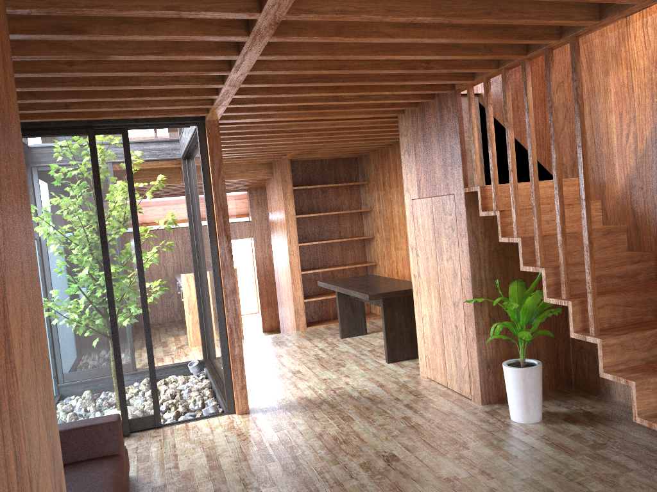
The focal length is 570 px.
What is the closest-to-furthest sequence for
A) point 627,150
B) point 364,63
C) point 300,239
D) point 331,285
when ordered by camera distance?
1. point 364,63
2. point 627,150
3. point 331,285
4. point 300,239

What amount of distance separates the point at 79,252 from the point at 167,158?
2370 mm

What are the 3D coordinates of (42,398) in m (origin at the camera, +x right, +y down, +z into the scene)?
(-0.51, 0.26, 0.98)

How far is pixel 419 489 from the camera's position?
2999mm

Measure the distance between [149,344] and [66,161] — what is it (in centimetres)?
146

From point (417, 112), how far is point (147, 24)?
8.79 feet

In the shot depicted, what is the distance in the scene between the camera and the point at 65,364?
408 cm

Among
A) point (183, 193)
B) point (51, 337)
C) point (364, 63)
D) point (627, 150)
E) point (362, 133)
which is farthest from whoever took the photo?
point (183, 193)

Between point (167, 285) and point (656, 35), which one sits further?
point (167, 285)

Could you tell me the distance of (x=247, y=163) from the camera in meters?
7.61

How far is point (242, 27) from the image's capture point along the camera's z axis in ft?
8.14

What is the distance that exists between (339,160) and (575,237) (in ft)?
16.1

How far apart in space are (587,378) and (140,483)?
320 cm

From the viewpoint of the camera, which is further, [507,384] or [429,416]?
[429,416]

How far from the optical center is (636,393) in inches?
110

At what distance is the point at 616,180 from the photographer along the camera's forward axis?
12.5 feet

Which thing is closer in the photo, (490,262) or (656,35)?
(656,35)

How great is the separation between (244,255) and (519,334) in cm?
901

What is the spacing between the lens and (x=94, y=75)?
2847 mm

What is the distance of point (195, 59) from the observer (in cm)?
296

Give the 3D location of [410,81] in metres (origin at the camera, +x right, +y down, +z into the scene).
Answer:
(0.47, -1.08, 3.66)

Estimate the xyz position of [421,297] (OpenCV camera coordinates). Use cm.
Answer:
(72, 42, 491)

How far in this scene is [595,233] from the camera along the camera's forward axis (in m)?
3.70
